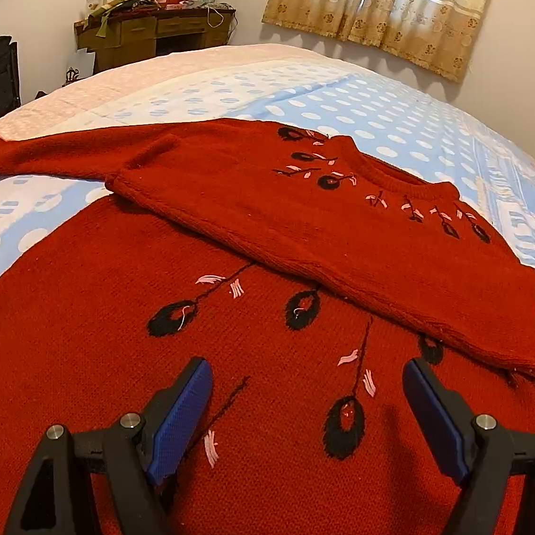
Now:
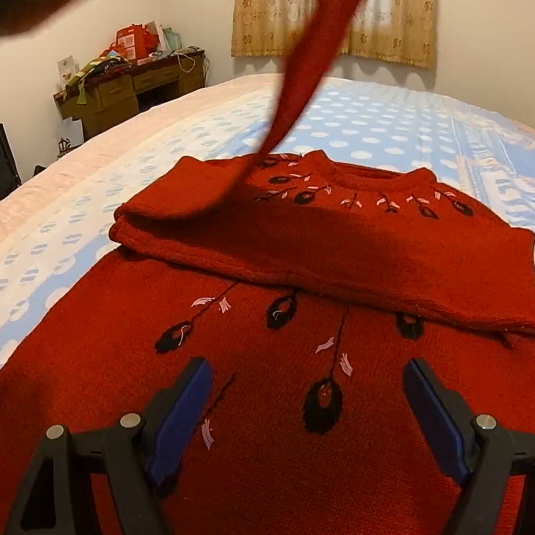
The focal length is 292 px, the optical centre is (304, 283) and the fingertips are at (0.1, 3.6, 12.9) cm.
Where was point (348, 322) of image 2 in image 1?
[372, 335]
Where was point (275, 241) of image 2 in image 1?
[296, 224]
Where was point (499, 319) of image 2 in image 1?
[511, 358]
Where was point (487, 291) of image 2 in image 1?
[501, 326]
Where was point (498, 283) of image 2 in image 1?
[511, 319]
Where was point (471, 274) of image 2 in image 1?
[487, 304]
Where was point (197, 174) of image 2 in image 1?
[213, 130]
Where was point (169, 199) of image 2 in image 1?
[179, 151]
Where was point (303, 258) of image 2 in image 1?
[327, 252]
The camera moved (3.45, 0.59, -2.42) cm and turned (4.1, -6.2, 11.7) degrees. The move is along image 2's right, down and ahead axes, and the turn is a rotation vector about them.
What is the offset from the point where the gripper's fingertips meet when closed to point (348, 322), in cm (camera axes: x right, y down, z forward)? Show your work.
Match in image 1: (372, 335)
Lens distortion: small
Without the rotation = (372, 335) rotated by (-4.1, 6.2, -11.7) degrees = (419, 340)
Parallax in x = 419 - 348 = 71 px
Pixels from centre = 419 - 304 = 115 px
Depth = (focal length × move right - pixels from centre × move ahead) / parallax = (292 × 3.45 - 115 × (-2.42)) / 71 = (1007.4 - (-278.3)) / 71 = 1285.7 / 71 = 18.1 cm
Right of the camera = (x - centre x) × depth / focal length = (348 - 304) × 18.1 / 292 = 2.7 cm
Down from the camera = (y - centre y) × depth / focal length = (322 - 283) × 18.1 / 292 = 2.4 cm
From the fingertips = (right, down, depth) - fingertips = (2.7, 2.4, 18.1) - (0.1, 3.6, 12.9) = (2.6, -1.2, 5.2) cm
Between the fingers? no
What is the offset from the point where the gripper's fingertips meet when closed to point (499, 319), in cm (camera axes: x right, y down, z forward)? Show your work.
Match in image 1: (511, 358)
Lens distortion: too large to triangulate
Depth ≈ 15.8 cm
Right of the camera ≈ 12.7 cm
Down from the camera ≈ 2.3 cm
From the fingertips = (right, down, depth) - fingertips = (12.7, 2.3, 15.8) - (0.1, 3.6, 12.9) = (12.6, -1.3, 2.9) cm
Between the fingers? no
